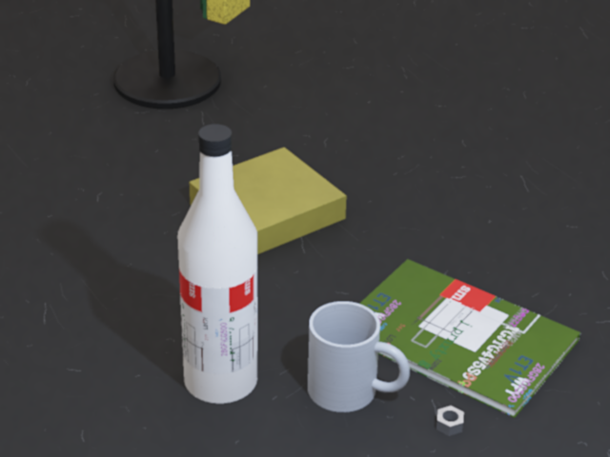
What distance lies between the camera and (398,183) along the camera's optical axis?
1678 millimetres

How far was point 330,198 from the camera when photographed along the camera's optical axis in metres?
1.584

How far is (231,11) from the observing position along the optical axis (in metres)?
1.767

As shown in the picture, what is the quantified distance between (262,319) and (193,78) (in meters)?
0.522

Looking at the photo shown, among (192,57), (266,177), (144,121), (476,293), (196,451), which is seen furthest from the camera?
(192,57)

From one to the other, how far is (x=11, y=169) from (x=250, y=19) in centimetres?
52.1

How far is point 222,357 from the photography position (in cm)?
130.8

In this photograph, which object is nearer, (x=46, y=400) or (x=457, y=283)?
(x=46, y=400)

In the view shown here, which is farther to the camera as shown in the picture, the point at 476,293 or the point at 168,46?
the point at 168,46

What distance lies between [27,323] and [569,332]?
1.941 ft

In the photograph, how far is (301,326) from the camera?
1.446 meters

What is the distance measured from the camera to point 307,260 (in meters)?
1.542

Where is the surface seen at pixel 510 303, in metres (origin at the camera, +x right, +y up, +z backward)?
(0.229, -0.083, -1.468)

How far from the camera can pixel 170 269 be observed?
1522 mm

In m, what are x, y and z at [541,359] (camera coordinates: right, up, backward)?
(0.251, -0.139, -1.392)

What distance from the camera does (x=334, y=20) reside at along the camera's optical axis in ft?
6.697

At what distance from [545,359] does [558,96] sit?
58.3 cm

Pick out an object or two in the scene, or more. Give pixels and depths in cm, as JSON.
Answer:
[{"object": "bottle", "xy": [218, 280], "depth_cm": 125.1}, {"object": "box", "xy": [283, 197], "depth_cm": 158.4}]
